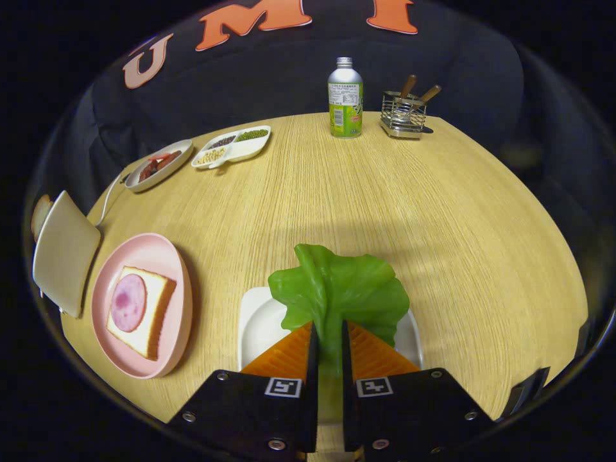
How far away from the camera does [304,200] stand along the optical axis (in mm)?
255

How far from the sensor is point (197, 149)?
447 millimetres

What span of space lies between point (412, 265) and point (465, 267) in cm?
6.3

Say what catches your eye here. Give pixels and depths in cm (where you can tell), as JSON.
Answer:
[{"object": "green drink bottle", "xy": [345, 99], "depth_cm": 28.6}, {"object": "pink plate", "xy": [161, 251], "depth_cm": 21.3}, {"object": "white cable", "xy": [105, 205]}, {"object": "wire utensil holder", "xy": [403, 116]}, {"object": "cream toaster", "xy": [65, 254]}, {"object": "green leaf", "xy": [341, 289], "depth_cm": 14.4}]

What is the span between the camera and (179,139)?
0.65 meters

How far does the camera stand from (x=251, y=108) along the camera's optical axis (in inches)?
21.70

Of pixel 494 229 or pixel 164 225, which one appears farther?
pixel 164 225

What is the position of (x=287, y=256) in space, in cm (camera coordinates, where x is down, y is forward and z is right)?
(2.9, 20.9, -2.1)

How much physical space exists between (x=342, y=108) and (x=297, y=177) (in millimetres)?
173

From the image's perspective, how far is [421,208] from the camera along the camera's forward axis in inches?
8.84

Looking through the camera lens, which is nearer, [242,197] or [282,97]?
[242,197]

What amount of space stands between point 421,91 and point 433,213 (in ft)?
1.87

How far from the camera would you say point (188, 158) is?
42.2 cm

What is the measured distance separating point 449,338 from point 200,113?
2.893 ft

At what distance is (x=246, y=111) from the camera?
55.8 centimetres

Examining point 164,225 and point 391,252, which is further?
point 164,225

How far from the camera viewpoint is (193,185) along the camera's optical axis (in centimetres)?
32.7

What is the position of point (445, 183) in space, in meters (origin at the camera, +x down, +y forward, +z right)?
(-0.081, 0.249, 0.194)
